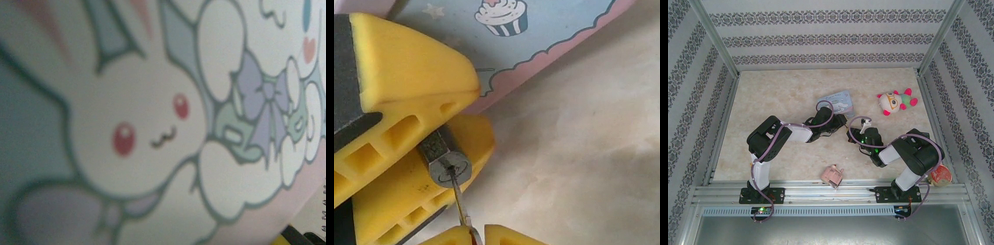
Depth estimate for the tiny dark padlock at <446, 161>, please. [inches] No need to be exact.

around 4 inches

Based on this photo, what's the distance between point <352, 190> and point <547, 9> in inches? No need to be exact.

around 3 inches

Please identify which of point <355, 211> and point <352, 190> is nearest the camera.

point <352, 190>

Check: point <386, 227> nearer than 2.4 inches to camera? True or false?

false

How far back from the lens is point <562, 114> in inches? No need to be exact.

around 6 inches

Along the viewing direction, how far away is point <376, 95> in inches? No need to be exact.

around 3 inches

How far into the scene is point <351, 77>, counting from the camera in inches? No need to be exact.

around 3 inches

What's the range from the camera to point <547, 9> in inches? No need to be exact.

around 4 inches

